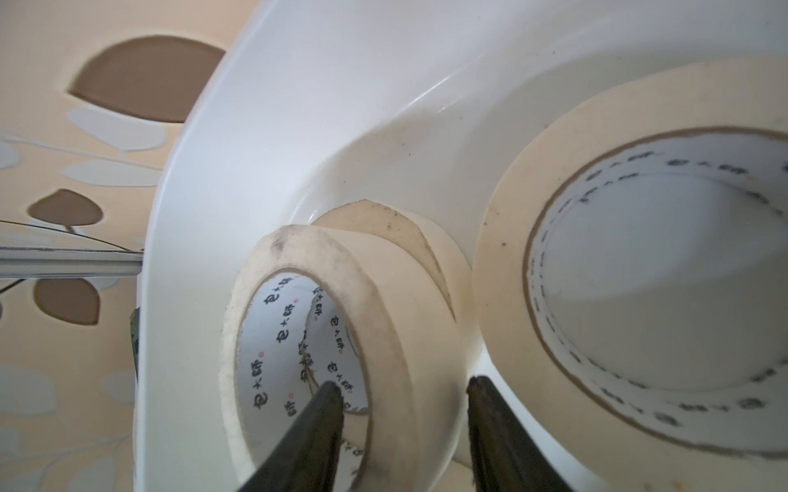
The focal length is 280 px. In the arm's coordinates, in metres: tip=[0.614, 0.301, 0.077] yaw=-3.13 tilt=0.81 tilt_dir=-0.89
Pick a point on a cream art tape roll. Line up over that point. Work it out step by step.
Cream art tape roll: at (387, 333)
Where the gripper would land: (399, 398)
Gap right in the image ≈ 0.007 m, after correcting for the viewing angle (in raw pixels, the point is left of the landing spot)
Gap up in the image ≈ 0.023 m
Image right, in the arm's axes = (cos(yaw), sin(yaw)) = (cos(-3.13), sin(-3.13)) = (-1.000, -0.012)
Image up, in the arm's axes = (-sin(yaw), cos(yaw)) = (0.012, -1.000)
Move = gap right × image right + gap up × image up = 0.007 × (-1.000, -0.012) + 0.023 × (0.012, -1.000) = (-0.007, -0.023) m
Goal = tip + move = (0.614, 0.301) + (-0.007, -0.023) = (0.607, 0.278) m
Distance to move = √((-0.007)² + (-0.023)²) = 0.024 m
Lined up to begin with (within 0.02 m)? 0.024 ≥ 0.02, so no
